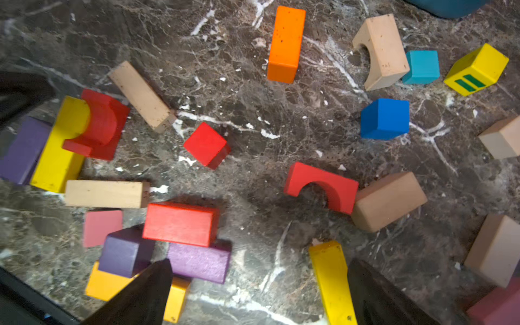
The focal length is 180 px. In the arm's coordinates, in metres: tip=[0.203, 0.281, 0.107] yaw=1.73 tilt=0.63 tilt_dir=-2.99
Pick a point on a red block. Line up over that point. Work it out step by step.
Red block: pixel (177, 222)
Where the gripper would land: (258, 236)
Gap right in the image: about -0.072 m
Gap up in the image: about 0.017 m
Image right, in the arm's axes = (cos(yaw), sin(yaw)) = (cos(1.73), sin(1.73)) = (-0.159, 0.987)
Image up, in the arm's axes = (-sin(yaw), cos(yaw)) = (-0.987, -0.159)
Move = gap right * image right + gap up * image up = -0.072 * (-0.159, 0.987) + 0.017 * (-0.987, -0.159) = (-0.005, -0.074) m
New position = tip + move = (0.203, 0.281) + (-0.005, -0.074) = (0.198, 0.207) m
Distance to move = sqrt((-0.005)^2 + (-0.074)^2) = 0.074 m
Lined up before the move (within 0.02 m)? 0.074 >= 0.02, so no
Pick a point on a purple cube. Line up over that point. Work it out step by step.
Purple cube: pixel (127, 252)
Where the gripper would land: (258, 236)
Gap right in the image: about -0.115 m
Gap up in the image: about -0.007 m
Image right, in the arm's axes = (cos(yaw), sin(yaw)) = (cos(1.73), sin(1.73)) = (-0.159, 0.987)
Image up, in the arm's axes = (-sin(yaw), cos(yaw)) = (-0.987, -0.159)
Move = gap right * image right + gap up * image up = -0.115 * (-0.159, 0.987) + (-0.007) * (-0.987, -0.159) = (0.025, -0.112) m
New position = tip + move = (0.203, 0.281) + (0.025, -0.112) = (0.228, 0.169) m
Distance to move = sqrt(0.025^2 + (-0.112)^2) = 0.115 m
Lined up before the move (within 0.02 m)? 0.115 >= 0.02, so no
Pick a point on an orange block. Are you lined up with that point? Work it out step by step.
Orange block: pixel (288, 34)
Where the gripper would land: (258, 236)
Gap right in the image: about 0.028 m
Gap up in the image: about 0.187 m
Image right, in the arm's axes = (cos(yaw), sin(yaw)) = (cos(1.73), sin(1.73)) = (-0.159, 0.987)
Image up, in the arm's axes = (-sin(yaw), cos(yaw)) = (-0.987, -0.159)
Move = gap right * image right + gap up * image up = 0.028 * (-0.159, 0.987) + 0.187 * (-0.987, -0.159) = (-0.189, -0.002) m
New position = tip + move = (0.203, 0.281) + (-0.189, -0.002) = (0.014, 0.279) m
Distance to move = sqrt((-0.189)^2 + (-0.002)^2) = 0.189 m
Lined up (within 0.02 m)? 0.189 >= 0.02, so no
